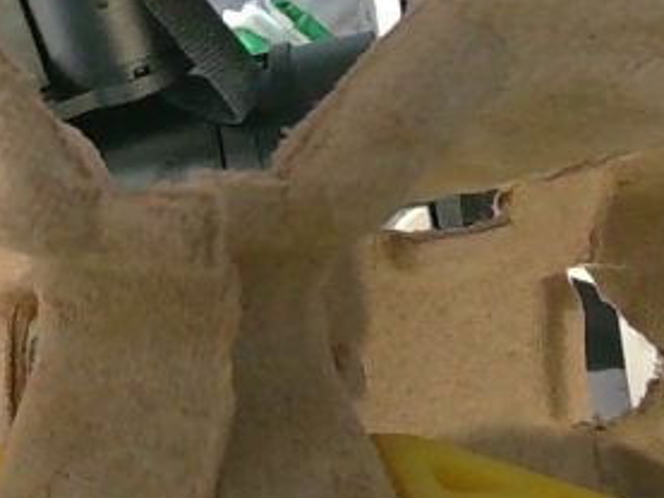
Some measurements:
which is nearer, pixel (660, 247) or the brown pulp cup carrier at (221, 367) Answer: The brown pulp cup carrier at (221, 367)
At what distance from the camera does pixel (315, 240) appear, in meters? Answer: About 0.071 m
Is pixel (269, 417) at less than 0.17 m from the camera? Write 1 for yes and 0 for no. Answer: 1
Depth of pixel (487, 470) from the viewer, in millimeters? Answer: About 87 mm
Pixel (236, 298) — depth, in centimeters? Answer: About 6.9 cm
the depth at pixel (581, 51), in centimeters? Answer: About 7.8 cm
